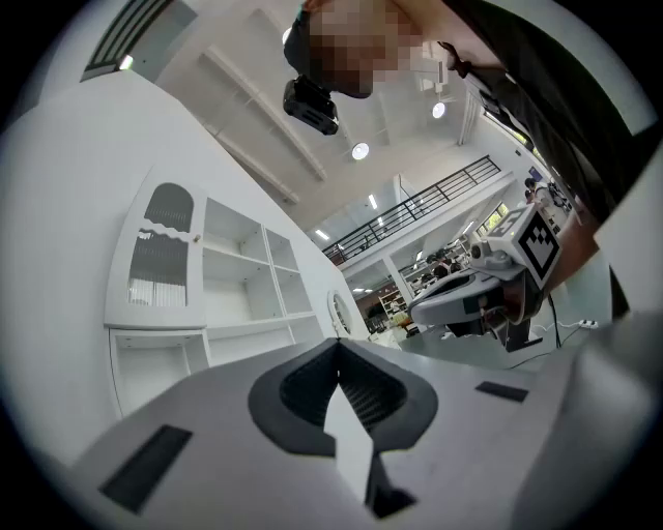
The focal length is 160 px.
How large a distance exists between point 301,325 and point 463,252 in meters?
4.561

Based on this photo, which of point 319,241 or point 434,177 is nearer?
point 434,177

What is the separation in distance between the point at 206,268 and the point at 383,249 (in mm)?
4314

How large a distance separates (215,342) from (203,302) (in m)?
0.309

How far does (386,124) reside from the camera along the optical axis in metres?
3.964

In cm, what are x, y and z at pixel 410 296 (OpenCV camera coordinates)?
(198.4, 86.0, 382.8)

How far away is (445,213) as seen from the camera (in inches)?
144.76

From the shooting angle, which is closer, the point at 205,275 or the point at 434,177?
the point at 205,275

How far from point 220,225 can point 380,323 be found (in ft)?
22.834

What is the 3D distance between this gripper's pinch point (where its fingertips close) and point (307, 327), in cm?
102.2

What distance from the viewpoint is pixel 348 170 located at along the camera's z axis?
16.743ft

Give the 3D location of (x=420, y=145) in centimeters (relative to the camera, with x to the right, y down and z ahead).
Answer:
(292.2, -409.3, 422.4)

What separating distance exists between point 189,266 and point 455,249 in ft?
16.590

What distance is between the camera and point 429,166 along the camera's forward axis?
169.25 inches

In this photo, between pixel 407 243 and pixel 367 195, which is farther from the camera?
pixel 367 195

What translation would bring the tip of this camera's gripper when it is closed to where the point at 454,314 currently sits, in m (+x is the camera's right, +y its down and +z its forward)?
(0.120, 0.001, 0.031)

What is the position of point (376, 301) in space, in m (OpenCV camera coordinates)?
(1.960, 1.795, 7.151)

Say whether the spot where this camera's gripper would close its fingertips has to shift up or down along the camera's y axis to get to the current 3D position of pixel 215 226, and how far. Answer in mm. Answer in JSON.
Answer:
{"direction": "up", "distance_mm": 283}

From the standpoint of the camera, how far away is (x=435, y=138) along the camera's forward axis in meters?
3.984

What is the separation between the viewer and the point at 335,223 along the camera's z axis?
6.336 metres

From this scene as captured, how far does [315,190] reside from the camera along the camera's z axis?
18.505 ft

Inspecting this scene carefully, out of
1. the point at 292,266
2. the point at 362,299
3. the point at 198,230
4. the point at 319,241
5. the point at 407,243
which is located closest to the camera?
the point at 198,230

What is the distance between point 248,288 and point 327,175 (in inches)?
216.33

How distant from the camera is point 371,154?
15.503 ft

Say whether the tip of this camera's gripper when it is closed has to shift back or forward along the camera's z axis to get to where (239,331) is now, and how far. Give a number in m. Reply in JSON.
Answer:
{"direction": "forward", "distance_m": 0.509}

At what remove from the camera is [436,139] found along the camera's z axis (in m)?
3.979

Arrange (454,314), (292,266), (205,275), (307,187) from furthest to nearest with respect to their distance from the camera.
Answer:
1. (307,187)
2. (292,266)
3. (205,275)
4. (454,314)
